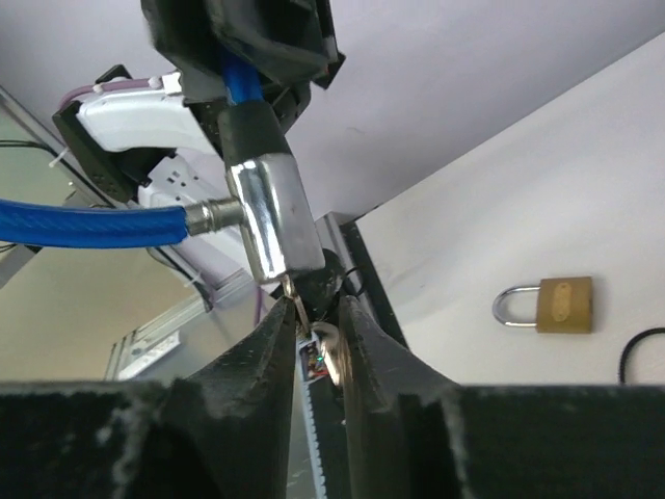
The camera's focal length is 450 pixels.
End to end, the brass padlock spans about 10.3 cm.
